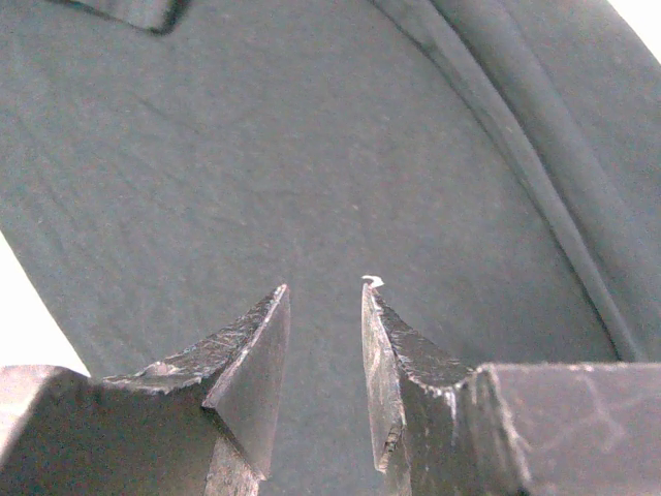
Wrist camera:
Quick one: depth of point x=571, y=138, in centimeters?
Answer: 22.4 centimeters
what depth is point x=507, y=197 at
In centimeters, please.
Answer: 23.3 centimeters
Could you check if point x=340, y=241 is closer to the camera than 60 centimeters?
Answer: yes
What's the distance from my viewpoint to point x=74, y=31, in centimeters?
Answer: 26.2 centimeters
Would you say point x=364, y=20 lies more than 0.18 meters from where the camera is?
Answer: yes
